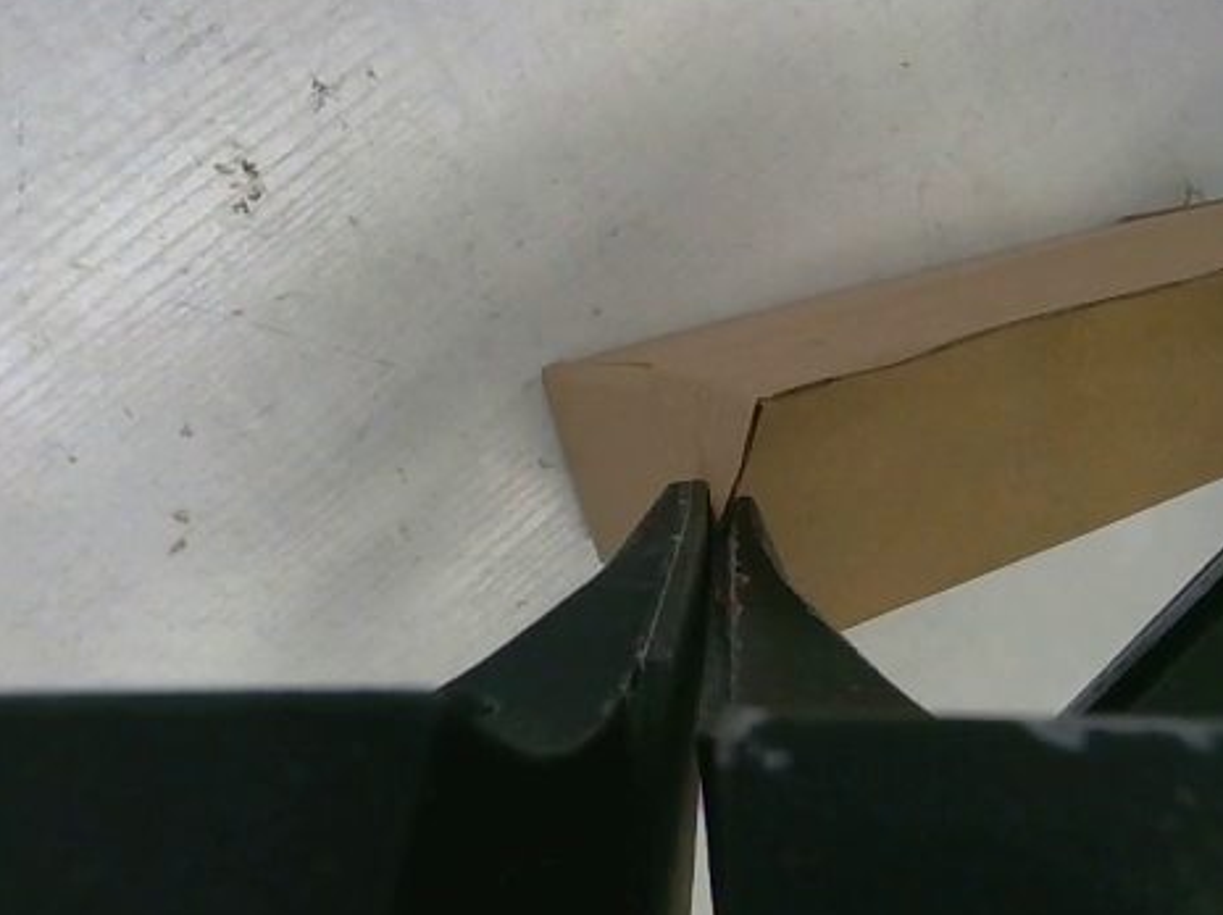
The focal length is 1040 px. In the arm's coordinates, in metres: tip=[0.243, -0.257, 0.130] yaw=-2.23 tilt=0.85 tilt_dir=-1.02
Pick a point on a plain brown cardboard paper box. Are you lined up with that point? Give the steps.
Plain brown cardboard paper box: pixel (937, 424)
Going straight down, the gripper lands at: (581, 430)
Error right in the image ≈ 0.066 m
Error up in the image ≈ 0.004 m
Image right, in the arm's axes = (cos(yaw), sin(yaw)) = (cos(-2.23), sin(-2.23)) = (-0.612, -0.790)
Image up, in the arm's axes = (-sin(yaw), cos(yaw)) = (0.790, -0.612)
Move = error right × image right + error up × image up = 0.066 × (-0.612, -0.790) + 0.004 × (0.790, -0.612) = (-0.037, -0.055) m
Goal = tip + move = (0.243, -0.257) + (-0.037, -0.055) = (0.206, -0.312) m
Distance to move = √((-0.037)² + (-0.055)²) = 0.066 m
Lined up (within 0.02 m)? 0.066 ≥ 0.02, so no
